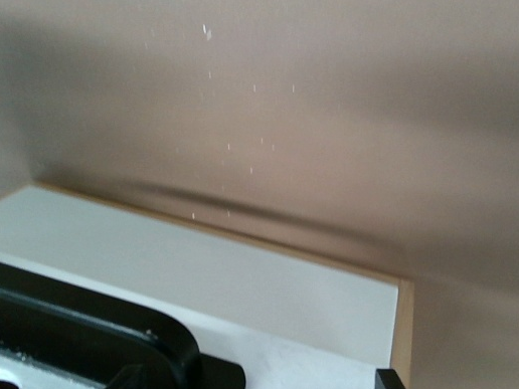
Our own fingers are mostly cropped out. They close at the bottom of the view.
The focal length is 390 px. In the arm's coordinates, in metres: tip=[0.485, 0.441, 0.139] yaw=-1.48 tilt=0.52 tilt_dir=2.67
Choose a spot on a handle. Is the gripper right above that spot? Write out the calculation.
Handle: at (88, 335)
Where the gripper would land: (329, 220)
Offset right in the picture: about -0.083 m
Offset up in the picture: about 0.007 m, after correcting for the viewing angle (in raw pixels, the point is below the landing spot)
Picture right, in the arm's axes = (cos(yaw), sin(yaw)) = (cos(-1.48), sin(-1.48)) = (0.091, -0.996)
Picture up, in the arm's axes = (-sin(yaw), cos(yaw)) = (0.996, 0.091)
Move = offset right * picture right + offset up * picture up = -0.083 * (0.091, -0.996) + 0.007 * (0.996, 0.091) = (-0.001, 0.083) m
Target = tip + move = (0.485, 0.441) + (-0.001, 0.083) = (0.484, 0.524) m
Distance to move = sqrt((-0.001)^2 + 0.083^2) = 0.083 m
Lined up (within 0.02 m)? 0.083 >= 0.02, so no
